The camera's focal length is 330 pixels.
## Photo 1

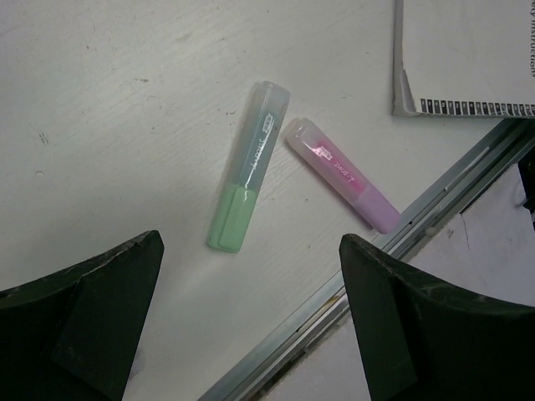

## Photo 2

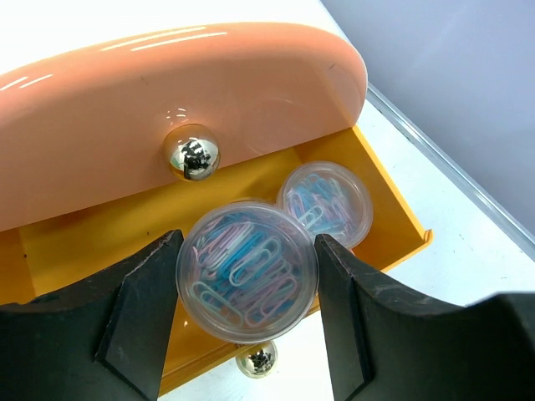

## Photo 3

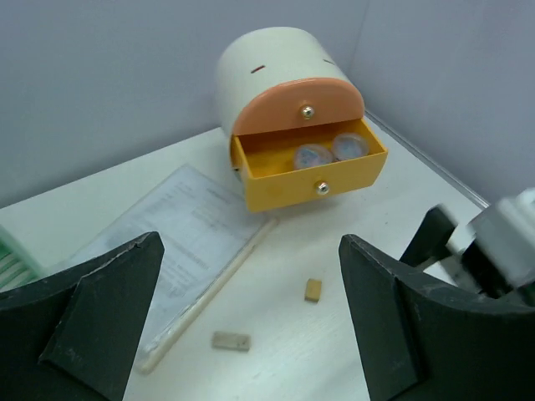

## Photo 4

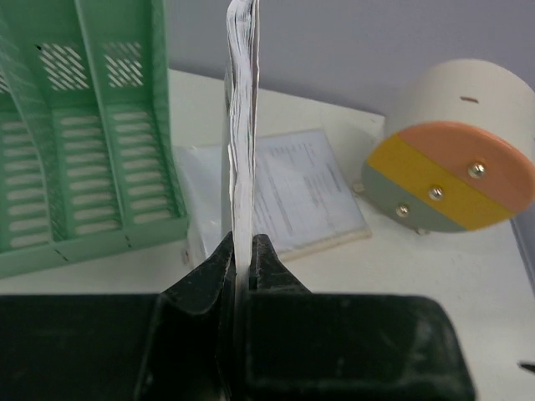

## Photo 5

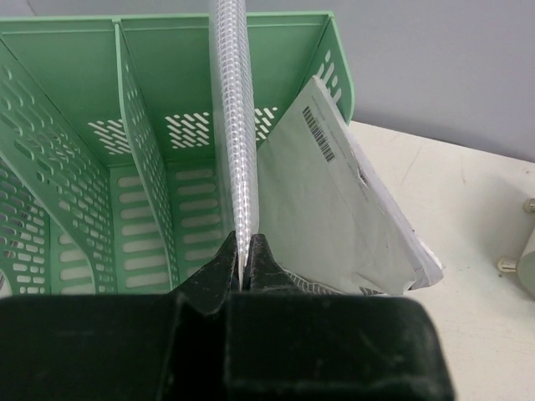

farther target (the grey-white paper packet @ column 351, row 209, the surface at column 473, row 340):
surface at column 473, row 340
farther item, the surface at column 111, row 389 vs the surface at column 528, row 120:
surface at column 528, row 120
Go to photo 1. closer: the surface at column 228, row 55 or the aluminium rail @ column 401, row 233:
surface at column 228, row 55
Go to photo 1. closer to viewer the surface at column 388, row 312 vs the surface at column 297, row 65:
surface at column 388, row 312
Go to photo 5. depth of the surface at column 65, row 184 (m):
0.308
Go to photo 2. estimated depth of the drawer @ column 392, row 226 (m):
0.191
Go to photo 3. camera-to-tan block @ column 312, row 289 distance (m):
0.533
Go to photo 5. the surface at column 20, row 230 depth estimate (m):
0.361
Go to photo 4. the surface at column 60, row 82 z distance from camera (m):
0.480
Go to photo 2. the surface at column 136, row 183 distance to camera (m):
0.151
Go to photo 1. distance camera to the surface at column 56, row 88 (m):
0.182
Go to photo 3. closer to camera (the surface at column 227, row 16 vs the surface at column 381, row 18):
surface at column 227, row 16
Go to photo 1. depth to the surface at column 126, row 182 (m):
0.203
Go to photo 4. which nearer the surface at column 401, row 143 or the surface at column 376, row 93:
surface at column 401, row 143
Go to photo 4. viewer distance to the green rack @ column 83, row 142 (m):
0.524
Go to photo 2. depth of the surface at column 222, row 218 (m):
0.136
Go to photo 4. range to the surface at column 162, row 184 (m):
0.533
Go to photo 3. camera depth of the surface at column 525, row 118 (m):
0.594
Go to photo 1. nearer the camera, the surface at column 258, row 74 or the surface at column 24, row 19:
surface at column 24, row 19
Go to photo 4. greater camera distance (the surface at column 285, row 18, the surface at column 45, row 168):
surface at column 285, row 18
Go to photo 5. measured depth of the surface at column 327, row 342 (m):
0.032
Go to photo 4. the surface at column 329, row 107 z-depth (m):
0.707
